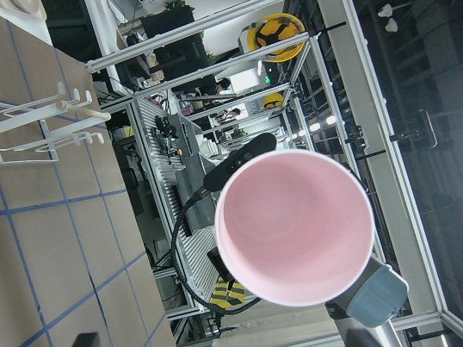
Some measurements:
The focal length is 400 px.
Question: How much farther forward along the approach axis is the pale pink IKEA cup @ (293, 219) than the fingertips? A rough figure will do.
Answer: 7 inches

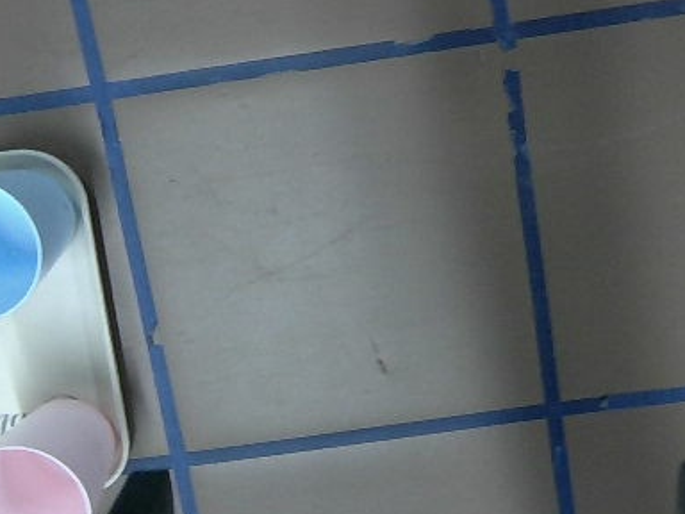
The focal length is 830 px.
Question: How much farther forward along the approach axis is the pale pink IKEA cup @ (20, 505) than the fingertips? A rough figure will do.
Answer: 13 inches

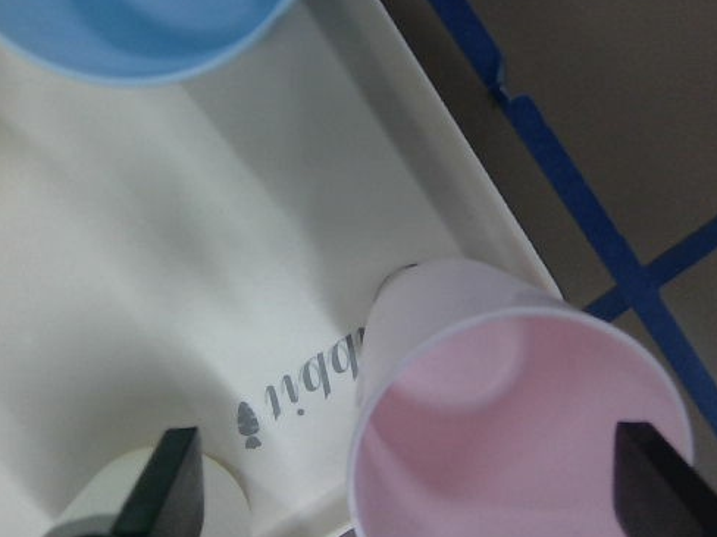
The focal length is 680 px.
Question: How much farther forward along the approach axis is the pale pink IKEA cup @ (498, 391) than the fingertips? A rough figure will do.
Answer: 3 inches

